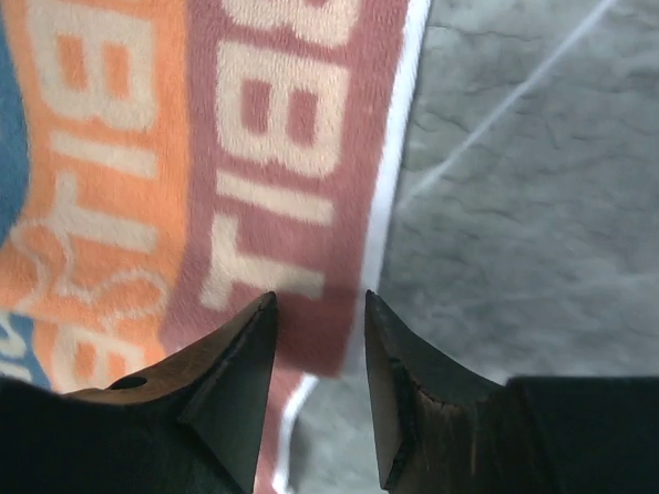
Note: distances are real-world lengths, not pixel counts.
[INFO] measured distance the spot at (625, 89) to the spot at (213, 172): 0.125 m
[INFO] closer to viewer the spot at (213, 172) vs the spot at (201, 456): the spot at (201, 456)
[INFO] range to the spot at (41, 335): 0.202 m
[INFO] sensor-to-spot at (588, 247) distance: 0.136 m
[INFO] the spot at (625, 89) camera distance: 0.116 m
